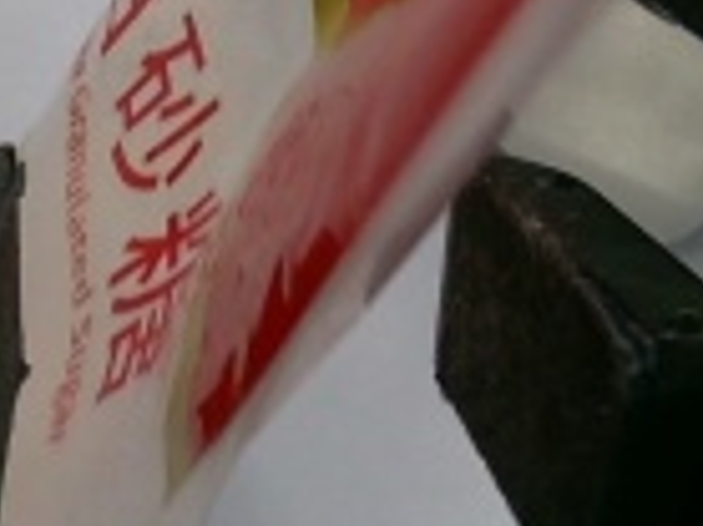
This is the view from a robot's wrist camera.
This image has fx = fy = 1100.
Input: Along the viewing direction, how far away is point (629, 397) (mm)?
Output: 81 millimeters
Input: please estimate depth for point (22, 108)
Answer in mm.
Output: 258 millimeters
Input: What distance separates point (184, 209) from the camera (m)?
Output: 0.129 meters
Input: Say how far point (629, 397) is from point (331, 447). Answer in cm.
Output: 17.3 centimeters
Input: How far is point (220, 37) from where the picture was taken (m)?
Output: 0.133 meters
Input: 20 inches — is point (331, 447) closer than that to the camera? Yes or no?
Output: yes
